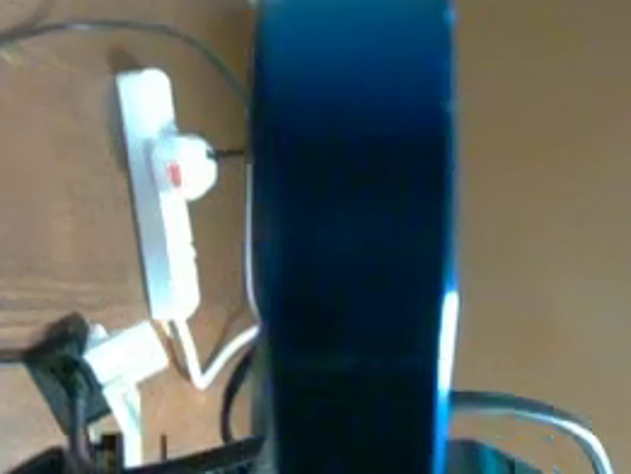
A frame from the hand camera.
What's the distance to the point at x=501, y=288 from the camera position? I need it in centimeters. 101.4 cm
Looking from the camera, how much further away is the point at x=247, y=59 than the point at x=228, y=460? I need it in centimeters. 68.7 cm
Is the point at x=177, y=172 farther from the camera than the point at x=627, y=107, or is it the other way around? The point at x=627, y=107
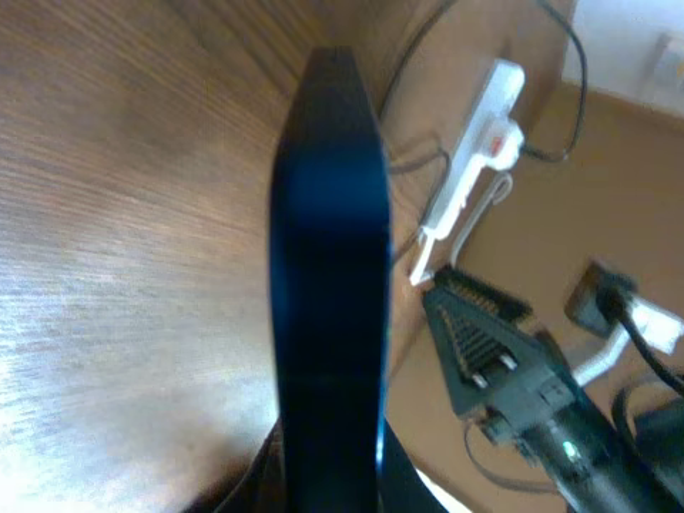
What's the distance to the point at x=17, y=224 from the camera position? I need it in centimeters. 14.6 cm
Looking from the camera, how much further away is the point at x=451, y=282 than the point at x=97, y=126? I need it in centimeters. 21.5 cm
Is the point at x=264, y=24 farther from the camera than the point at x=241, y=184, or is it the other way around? The point at x=241, y=184
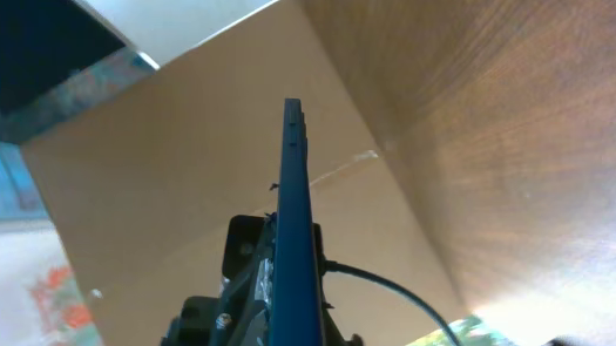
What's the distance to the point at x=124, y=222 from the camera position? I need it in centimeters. 89.7 cm
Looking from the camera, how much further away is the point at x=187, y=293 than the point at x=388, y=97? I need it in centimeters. 27.4 cm
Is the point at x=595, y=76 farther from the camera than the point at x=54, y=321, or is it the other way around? The point at x=54, y=321
